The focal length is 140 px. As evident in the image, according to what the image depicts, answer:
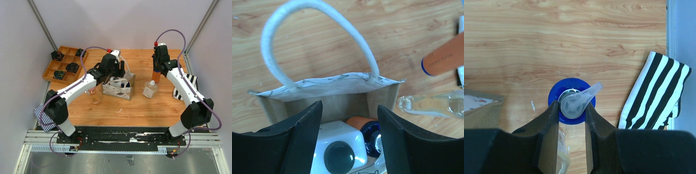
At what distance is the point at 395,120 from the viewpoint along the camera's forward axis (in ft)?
0.319

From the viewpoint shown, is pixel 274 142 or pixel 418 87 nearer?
pixel 274 142

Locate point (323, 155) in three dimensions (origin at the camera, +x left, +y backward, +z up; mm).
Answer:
(32, -168, -81)

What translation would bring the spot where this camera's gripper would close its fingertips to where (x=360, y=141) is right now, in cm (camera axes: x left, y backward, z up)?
(-1.4, -3.4, -5.0)

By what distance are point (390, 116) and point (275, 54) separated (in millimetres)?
316

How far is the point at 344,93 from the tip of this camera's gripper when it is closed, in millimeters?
193

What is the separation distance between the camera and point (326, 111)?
0.333 meters

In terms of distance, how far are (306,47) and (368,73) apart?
0.677ft

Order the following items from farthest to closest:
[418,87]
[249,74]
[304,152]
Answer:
[418,87] > [249,74] > [304,152]

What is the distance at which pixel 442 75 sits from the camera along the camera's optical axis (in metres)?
0.430

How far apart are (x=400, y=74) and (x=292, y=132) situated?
370 millimetres

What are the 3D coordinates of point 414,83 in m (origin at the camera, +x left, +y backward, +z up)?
(-0.183, -0.403, 0.015)

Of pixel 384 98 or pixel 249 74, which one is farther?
pixel 249 74

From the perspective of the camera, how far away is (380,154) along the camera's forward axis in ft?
0.670

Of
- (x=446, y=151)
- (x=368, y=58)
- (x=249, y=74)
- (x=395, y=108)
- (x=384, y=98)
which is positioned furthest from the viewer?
(x=395, y=108)

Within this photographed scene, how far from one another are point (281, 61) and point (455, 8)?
581 mm

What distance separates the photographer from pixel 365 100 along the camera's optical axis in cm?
35.8

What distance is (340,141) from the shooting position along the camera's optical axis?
17.1cm

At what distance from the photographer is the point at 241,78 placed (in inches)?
11.95

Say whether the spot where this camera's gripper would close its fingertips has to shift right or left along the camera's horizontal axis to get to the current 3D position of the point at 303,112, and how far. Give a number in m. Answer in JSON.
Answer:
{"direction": "left", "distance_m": 0.035}

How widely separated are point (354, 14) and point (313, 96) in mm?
249

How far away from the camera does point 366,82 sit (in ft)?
0.763

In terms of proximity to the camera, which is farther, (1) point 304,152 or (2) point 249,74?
(2) point 249,74

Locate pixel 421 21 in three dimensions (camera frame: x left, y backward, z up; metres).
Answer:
(-0.223, -0.438, 0.211)

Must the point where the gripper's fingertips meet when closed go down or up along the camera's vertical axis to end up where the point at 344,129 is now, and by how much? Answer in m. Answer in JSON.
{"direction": "down", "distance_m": 0.043}

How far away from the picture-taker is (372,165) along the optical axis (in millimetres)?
216

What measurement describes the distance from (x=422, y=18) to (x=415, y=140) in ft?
1.617
